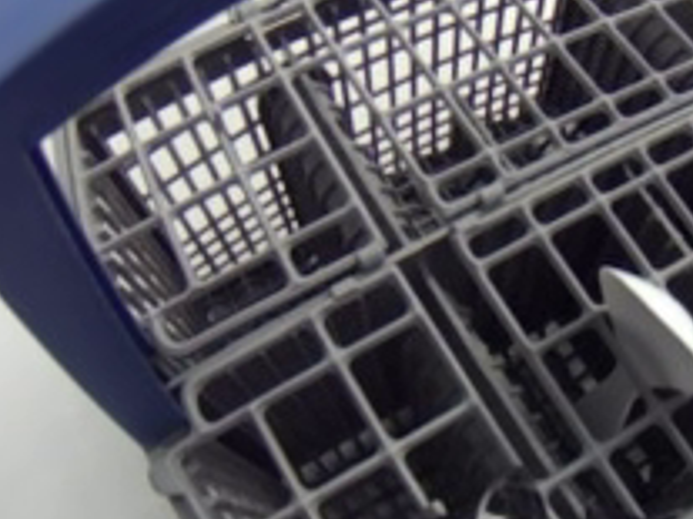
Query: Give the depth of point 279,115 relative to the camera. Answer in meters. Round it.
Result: Around 0.17 metres.
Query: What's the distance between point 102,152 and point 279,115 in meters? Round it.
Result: 0.04 metres
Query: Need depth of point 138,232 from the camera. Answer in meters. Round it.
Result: About 0.15 metres from the camera.
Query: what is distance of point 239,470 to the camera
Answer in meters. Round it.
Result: Maybe 0.15 metres.
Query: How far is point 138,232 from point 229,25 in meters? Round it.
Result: roughly 0.06 metres
